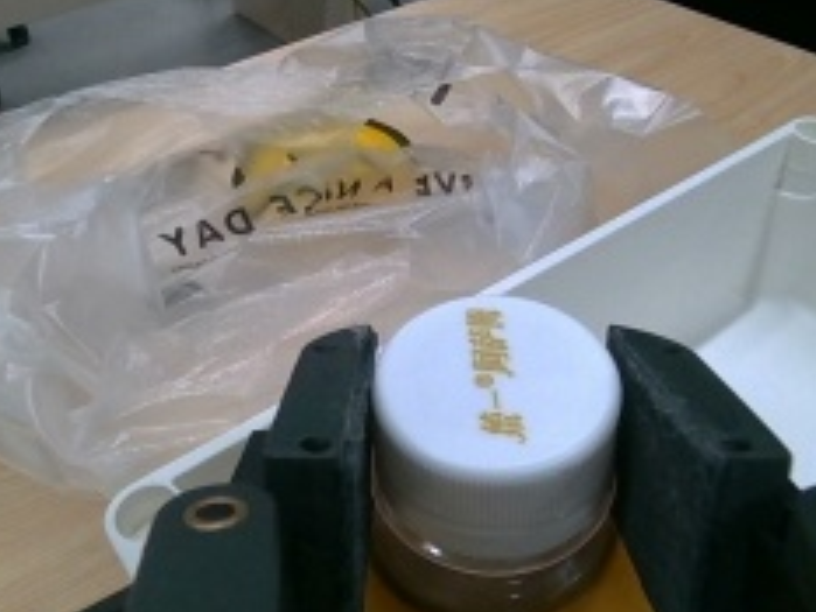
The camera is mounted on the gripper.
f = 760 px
How far away does the white cap sit from the point where this was shot (cm)? No need to be exact.
8 cm
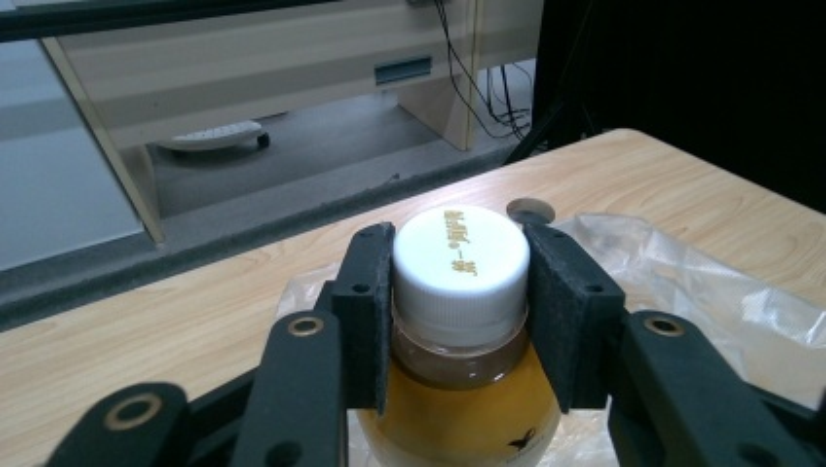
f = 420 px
How far away does the white cap sit from the point where this was shot (cm)? No need to be exact.
9 cm
